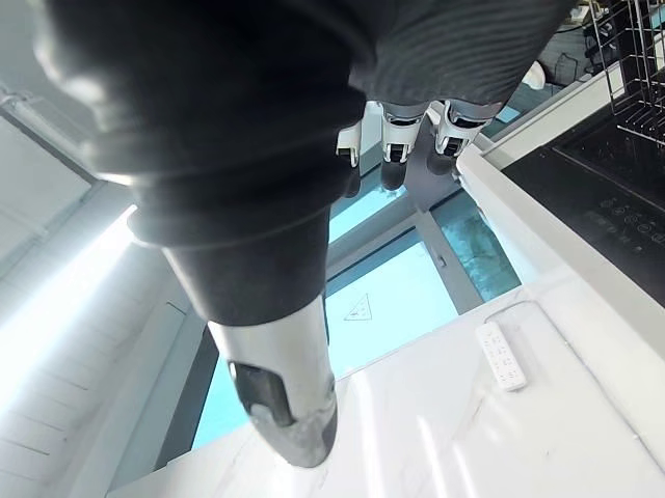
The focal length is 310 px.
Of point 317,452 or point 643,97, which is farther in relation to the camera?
point 643,97

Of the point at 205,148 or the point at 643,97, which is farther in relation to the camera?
the point at 643,97

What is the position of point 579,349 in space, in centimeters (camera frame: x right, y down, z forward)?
(46.9, 16.2, 58.0)

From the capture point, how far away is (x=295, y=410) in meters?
0.074

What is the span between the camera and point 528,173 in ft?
2.013

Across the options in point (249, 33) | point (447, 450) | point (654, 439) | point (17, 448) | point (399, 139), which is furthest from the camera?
point (17, 448)

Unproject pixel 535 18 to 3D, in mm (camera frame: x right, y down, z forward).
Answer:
(48, -56, 71)

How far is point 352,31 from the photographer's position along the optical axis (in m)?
0.061

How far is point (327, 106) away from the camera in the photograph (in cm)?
5.8

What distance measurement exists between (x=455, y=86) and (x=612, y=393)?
66.9cm

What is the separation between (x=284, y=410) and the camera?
0.243 feet

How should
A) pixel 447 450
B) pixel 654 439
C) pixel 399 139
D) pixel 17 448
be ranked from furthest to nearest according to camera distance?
pixel 17 448 → pixel 447 450 → pixel 654 439 → pixel 399 139

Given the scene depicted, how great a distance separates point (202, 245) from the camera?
0.201ft

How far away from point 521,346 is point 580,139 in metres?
0.540

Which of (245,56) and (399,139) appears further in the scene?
(399,139)

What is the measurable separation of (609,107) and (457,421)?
794 millimetres

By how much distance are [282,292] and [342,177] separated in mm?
27

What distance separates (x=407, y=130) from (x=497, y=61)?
0.310 ft

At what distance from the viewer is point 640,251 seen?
0.412m

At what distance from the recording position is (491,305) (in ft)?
3.285

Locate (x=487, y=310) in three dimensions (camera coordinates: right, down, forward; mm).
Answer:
(515, 156, 997)

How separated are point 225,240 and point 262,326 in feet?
0.070

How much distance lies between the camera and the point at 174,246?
0.204ft
